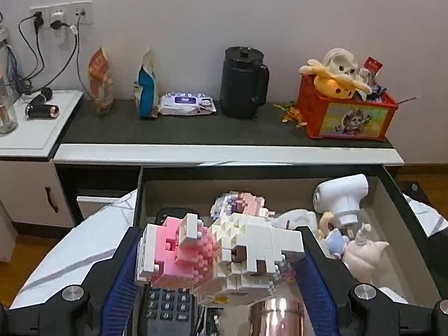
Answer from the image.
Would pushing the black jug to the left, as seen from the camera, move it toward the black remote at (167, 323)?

Yes

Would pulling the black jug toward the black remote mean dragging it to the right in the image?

No

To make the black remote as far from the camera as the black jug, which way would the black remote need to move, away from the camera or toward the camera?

Away from the camera

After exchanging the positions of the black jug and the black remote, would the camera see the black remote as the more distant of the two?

Yes

